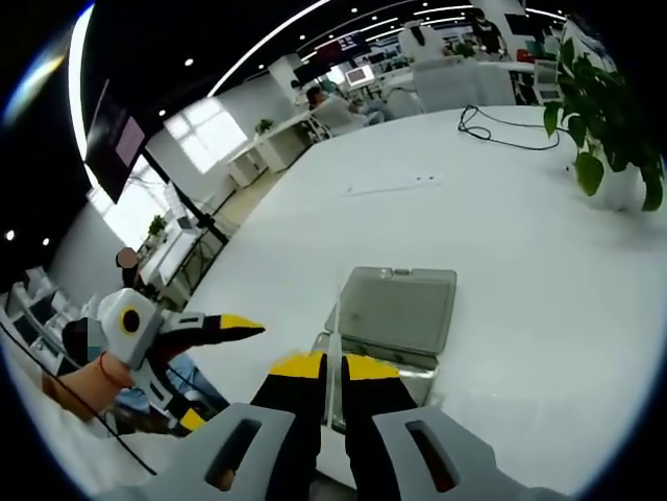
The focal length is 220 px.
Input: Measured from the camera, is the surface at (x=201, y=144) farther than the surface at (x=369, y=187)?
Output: Yes
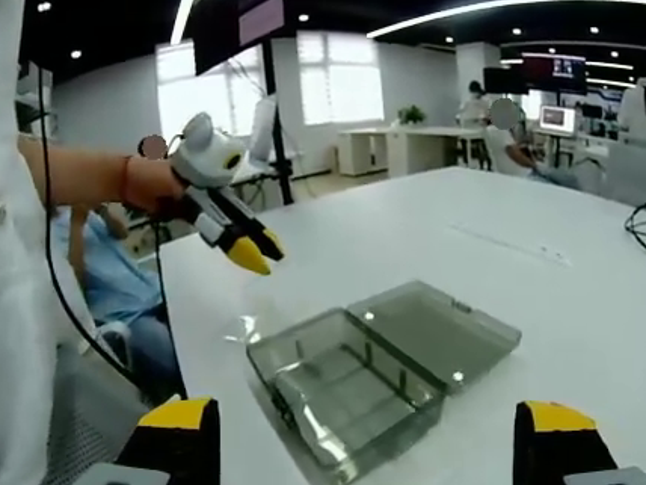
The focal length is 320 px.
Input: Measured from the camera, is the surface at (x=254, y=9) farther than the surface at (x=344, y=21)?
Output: No
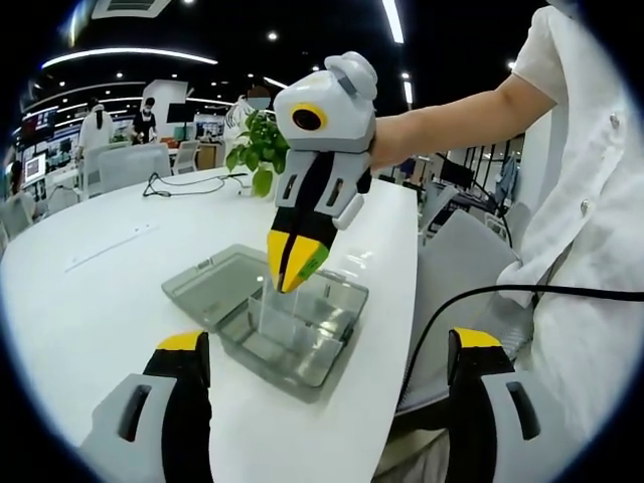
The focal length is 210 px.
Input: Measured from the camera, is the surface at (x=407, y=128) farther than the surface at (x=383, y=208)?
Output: No
